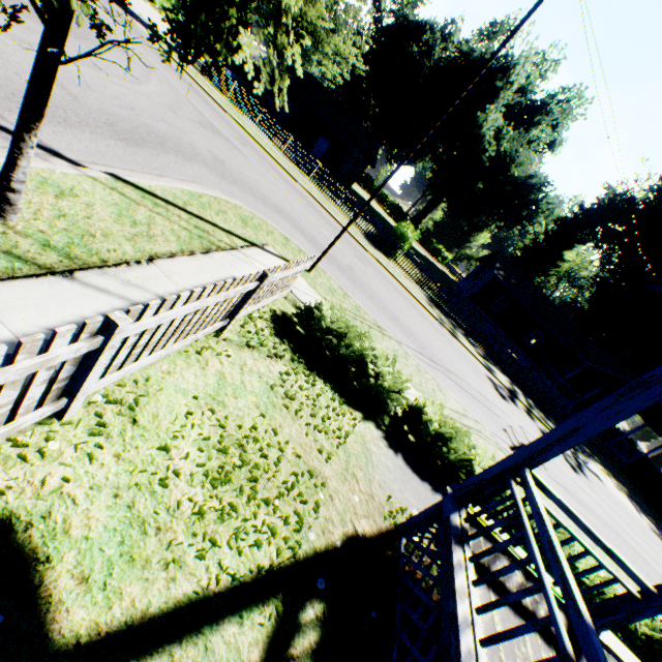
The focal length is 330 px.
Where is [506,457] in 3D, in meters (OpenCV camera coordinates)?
(2.23, 1.61, 4.21)

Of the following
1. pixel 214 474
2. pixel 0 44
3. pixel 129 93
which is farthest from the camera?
pixel 129 93

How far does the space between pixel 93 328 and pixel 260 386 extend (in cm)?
285

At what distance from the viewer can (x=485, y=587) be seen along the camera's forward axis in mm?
3711

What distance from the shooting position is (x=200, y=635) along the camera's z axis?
101 inches

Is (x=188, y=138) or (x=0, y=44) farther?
(x=188, y=138)

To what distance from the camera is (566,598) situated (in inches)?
103

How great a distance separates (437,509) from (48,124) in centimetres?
905

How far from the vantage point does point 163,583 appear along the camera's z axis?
2.63 m

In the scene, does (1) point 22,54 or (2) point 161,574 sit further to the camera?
(1) point 22,54

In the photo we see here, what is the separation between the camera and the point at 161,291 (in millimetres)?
4793

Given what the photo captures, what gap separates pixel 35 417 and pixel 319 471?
10.6 feet

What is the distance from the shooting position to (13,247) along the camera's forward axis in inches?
143

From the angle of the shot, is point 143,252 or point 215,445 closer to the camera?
point 215,445

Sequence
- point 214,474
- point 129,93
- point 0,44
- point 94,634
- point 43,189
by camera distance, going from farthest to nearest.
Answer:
point 129,93 → point 0,44 → point 43,189 → point 214,474 → point 94,634

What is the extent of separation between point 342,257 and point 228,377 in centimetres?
1034

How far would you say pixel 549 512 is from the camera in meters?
4.18

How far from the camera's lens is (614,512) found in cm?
1611

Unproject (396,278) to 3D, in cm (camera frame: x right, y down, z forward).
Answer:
(375, -299, 1892)

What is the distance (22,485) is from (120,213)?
4.38 m

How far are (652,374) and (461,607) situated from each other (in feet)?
10.0

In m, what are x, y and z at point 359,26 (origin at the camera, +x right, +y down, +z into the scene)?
(0.33, -3.54, 3.85)

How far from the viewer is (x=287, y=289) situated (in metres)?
7.21
